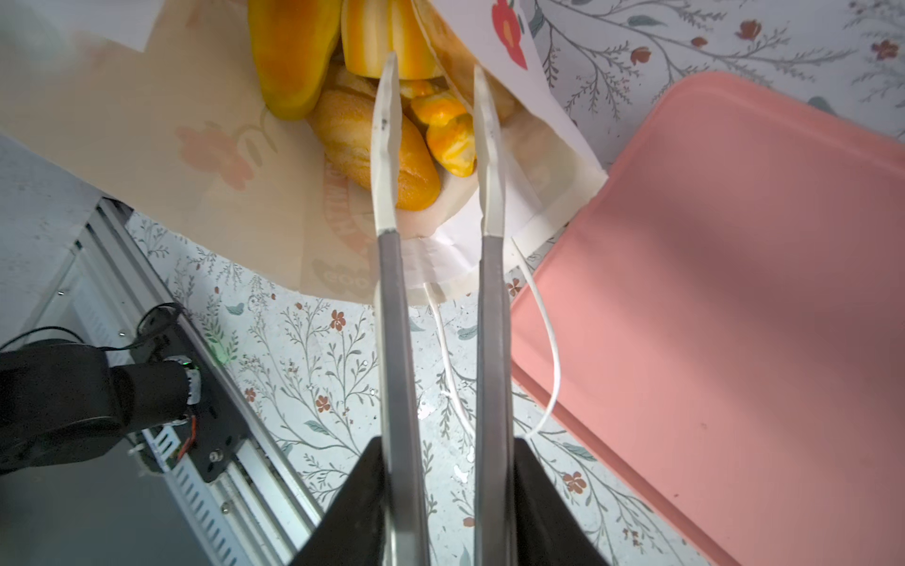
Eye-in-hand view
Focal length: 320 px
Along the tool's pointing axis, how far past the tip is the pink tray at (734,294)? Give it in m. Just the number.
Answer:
0.131
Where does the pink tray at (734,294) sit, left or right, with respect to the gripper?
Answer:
right
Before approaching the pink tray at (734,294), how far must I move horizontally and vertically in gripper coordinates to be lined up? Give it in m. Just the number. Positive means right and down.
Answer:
[0.204, 0.025]
